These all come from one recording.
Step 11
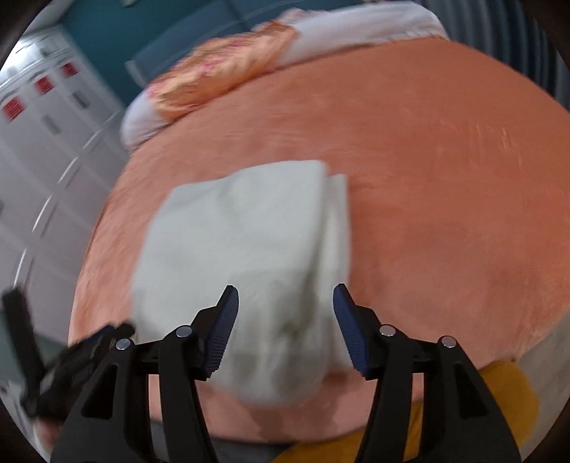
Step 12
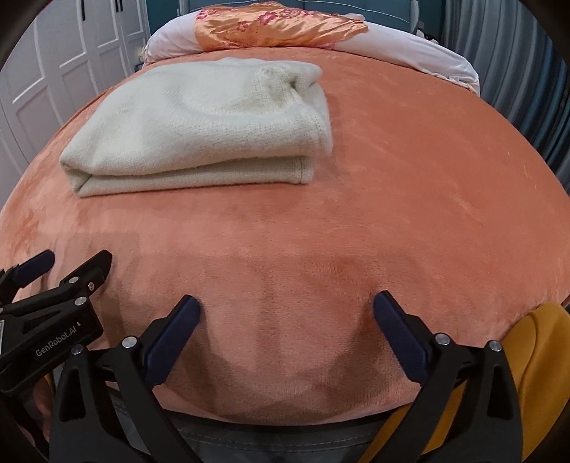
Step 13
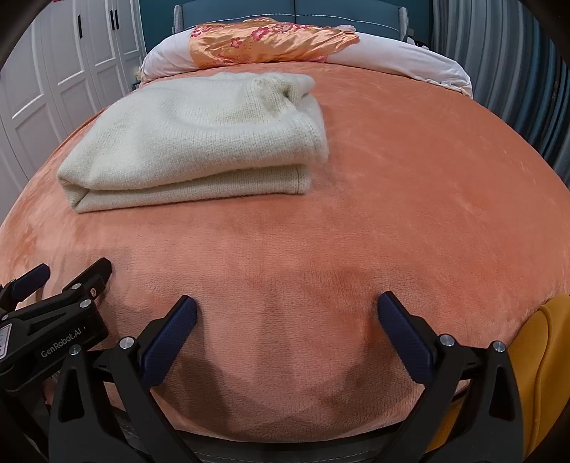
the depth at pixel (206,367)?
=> 8.5 cm
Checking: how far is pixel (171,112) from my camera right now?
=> 14.1 cm
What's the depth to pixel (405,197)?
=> 14.8 cm
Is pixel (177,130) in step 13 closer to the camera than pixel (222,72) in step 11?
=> yes
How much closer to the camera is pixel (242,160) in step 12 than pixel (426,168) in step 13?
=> 3.4 cm
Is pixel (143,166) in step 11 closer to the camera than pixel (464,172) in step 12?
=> no
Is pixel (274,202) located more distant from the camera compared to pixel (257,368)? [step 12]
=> yes
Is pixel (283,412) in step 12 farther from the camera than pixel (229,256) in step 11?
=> no
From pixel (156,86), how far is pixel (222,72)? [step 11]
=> 36.8 cm
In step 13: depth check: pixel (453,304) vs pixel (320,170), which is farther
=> pixel (320,170)
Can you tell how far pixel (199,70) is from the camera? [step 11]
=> 69.6 cm
